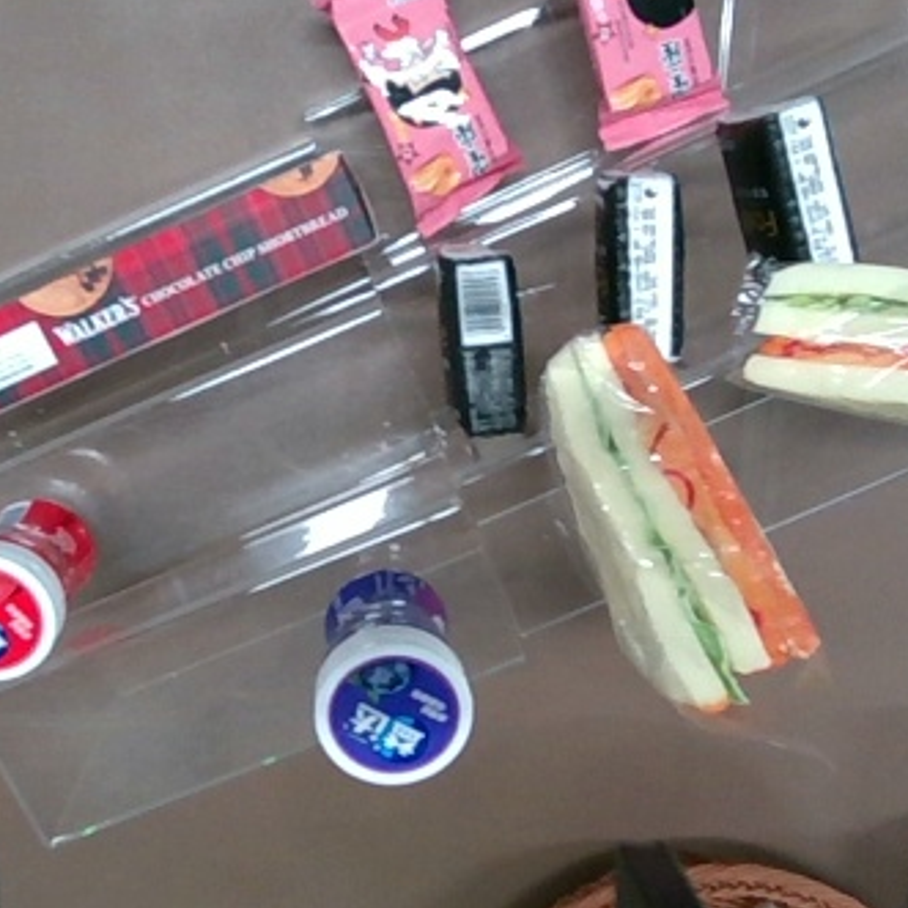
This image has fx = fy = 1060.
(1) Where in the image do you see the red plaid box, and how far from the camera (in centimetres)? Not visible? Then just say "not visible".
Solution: (119,303), 45 centimeters
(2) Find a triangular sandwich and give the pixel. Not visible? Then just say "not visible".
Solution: (676,517)
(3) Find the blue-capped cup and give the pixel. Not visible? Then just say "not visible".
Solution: (396,684)
